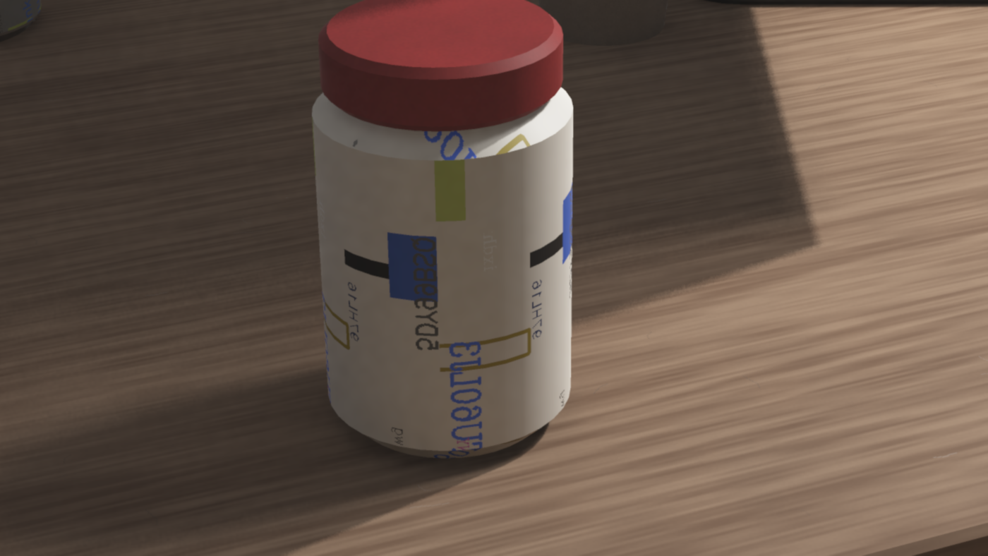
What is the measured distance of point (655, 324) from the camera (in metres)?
0.52

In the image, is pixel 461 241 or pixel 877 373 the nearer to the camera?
pixel 461 241

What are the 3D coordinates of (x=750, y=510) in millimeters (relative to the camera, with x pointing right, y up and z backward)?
(59, -54, -443)

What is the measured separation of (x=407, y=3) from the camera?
1.485 ft

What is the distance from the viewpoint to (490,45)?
427 mm

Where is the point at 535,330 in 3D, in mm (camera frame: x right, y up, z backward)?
(10, -12, -450)

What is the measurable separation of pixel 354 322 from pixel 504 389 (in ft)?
0.13

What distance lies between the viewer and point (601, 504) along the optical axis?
0.45 metres

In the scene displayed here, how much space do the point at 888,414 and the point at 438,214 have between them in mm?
132

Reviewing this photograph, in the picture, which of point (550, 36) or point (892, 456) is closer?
point (550, 36)

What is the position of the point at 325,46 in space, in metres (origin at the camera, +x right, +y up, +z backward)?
(-0.038, 0.052, -0.431)

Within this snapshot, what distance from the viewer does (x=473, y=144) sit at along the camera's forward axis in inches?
16.64

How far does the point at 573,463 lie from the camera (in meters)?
0.46

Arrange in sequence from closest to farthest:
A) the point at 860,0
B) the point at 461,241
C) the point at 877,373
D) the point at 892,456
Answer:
the point at 461,241 → the point at 892,456 → the point at 877,373 → the point at 860,0

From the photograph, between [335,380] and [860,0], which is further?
[860,0]

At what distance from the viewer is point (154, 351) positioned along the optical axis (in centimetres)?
51.2

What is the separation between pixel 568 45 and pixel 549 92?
11.18 inches

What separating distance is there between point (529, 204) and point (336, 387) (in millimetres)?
71

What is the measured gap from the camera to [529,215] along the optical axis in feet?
1.43

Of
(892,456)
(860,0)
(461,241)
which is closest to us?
(461,241)

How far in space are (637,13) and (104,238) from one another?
232mm

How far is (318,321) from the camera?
1.724 ft

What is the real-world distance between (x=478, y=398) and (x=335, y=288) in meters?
0.04
